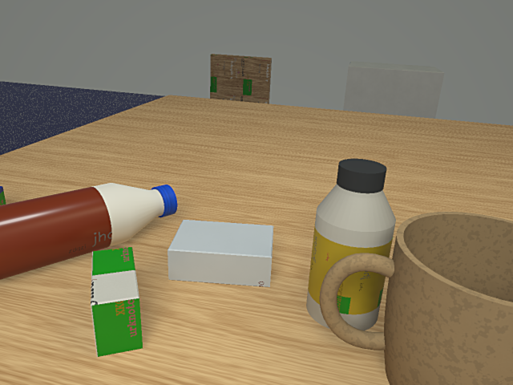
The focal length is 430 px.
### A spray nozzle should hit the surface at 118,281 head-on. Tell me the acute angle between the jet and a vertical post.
0 degrees.

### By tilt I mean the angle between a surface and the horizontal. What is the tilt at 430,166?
0 degrees.

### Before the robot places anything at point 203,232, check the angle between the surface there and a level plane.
0 degrees.

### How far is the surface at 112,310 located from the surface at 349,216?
152 mm.

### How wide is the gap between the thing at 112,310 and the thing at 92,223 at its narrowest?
46 mm.

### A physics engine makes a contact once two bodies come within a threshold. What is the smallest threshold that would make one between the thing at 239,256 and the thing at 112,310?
27 mm.

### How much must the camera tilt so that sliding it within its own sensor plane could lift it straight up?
22 degrees.

